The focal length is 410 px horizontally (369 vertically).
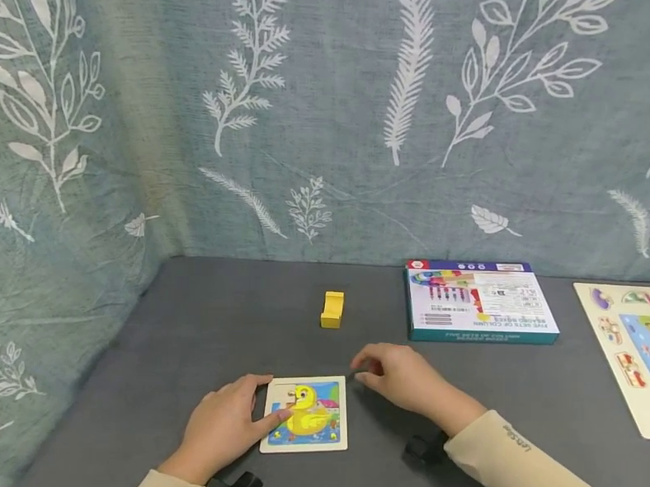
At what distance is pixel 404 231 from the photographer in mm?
687

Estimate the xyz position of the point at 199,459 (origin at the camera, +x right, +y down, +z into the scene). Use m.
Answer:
(-0.135, 0.259, 0.442)

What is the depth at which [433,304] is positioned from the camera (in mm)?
641

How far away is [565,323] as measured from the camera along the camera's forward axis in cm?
63.1

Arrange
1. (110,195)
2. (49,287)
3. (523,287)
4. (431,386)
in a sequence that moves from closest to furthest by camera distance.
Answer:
(431,386), (49,287), (110,195), (523,287)

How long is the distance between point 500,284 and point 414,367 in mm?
283

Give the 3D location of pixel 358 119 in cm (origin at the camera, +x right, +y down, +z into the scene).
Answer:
(4.7, -18.6, 55.6)

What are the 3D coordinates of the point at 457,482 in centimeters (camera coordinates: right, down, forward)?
(15.1, 30.4, 44.7)

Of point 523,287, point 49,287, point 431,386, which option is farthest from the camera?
point 523,287

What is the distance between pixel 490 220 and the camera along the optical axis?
2.150 feet

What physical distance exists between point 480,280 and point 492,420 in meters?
0.315

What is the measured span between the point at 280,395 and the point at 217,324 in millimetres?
173

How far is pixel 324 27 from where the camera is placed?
48.2 cm

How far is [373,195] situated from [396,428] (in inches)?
14.70

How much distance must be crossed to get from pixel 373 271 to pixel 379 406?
0.907 feet

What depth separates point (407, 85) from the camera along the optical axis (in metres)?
0.515

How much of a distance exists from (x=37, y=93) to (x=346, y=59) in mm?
330

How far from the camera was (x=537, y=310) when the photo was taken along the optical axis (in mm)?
618

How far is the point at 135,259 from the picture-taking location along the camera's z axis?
680mm

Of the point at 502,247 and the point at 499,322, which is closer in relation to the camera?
the point at 499,322

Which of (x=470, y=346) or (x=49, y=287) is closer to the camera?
(x=49, y=287)

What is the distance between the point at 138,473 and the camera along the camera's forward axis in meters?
0.472

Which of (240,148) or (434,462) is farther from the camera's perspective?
(240,148)
